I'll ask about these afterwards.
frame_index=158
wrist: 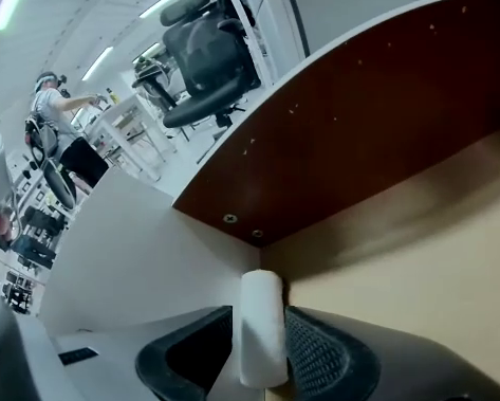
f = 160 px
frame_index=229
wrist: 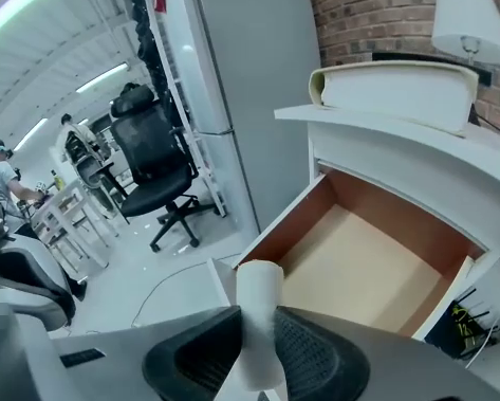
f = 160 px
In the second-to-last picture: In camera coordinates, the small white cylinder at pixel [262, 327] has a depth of 4 inches.
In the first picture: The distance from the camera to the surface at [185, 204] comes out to 5 inches.
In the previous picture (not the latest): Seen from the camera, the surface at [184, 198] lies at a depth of 4 inches.
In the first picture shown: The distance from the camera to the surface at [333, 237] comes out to 4 inches.
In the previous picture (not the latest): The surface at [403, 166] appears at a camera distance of 3 inches.
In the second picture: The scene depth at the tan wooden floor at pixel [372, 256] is 10 inches.
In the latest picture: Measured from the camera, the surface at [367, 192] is 10 inches away.
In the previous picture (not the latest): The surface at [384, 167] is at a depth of 3 inches.
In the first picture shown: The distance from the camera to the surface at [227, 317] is 3 inches.
